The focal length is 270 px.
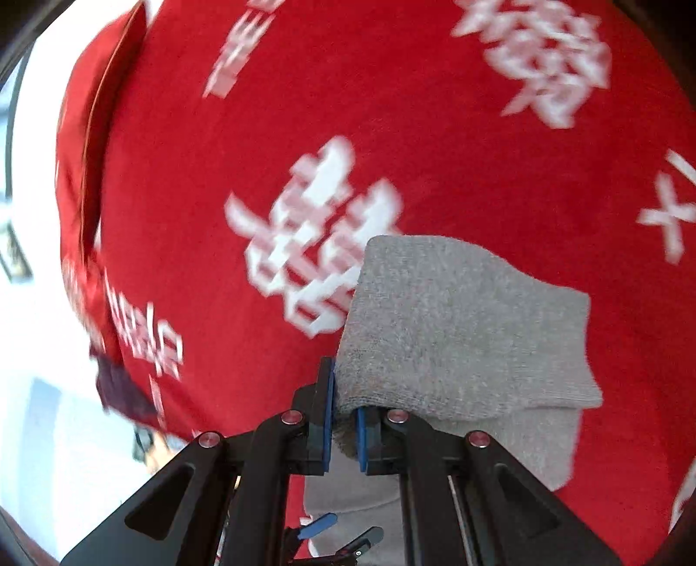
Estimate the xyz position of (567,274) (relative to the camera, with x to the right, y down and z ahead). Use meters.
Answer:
(0.253, -0.024, 0.217)

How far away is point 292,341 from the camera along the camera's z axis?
1.172 ft

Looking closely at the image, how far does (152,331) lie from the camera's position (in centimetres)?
46.9

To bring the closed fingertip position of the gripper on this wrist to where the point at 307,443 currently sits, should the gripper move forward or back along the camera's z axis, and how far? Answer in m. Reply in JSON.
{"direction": "back", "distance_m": 0.057}

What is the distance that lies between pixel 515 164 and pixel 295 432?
26.7 cm

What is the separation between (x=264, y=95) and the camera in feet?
0.68

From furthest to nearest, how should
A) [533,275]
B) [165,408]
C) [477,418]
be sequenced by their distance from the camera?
[165,408] > [533,275] > [477,418]

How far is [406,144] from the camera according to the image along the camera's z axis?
0.677 ft

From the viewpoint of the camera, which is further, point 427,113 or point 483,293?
point 427,113

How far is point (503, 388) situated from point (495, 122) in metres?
0.22

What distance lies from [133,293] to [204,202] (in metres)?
0.31

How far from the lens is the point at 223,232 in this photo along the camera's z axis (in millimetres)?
299

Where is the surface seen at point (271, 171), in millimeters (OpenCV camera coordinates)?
(-70, -128, 248)

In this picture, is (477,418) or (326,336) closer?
(477,418)

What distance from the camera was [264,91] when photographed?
20.5 centimetres

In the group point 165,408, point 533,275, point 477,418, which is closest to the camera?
point 477,418

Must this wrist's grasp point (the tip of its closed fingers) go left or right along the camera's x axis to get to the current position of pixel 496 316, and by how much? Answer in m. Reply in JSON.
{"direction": "right", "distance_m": 0.082}

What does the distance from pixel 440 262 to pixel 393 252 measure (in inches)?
1.11

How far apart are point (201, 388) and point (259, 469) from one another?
579 millimetres

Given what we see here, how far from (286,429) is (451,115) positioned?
0.840ft

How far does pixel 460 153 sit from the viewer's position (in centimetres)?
19.8

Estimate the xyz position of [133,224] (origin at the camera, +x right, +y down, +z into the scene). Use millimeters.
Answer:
(-339, -117, 333)

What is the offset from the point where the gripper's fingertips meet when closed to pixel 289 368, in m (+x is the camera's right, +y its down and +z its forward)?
(-0.076, 0.072, 0.260)

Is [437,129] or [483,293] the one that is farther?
[437,129]

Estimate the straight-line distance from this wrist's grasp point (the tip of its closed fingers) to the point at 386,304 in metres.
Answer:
0.04

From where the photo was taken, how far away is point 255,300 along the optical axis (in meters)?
0.34

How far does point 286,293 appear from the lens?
320mm
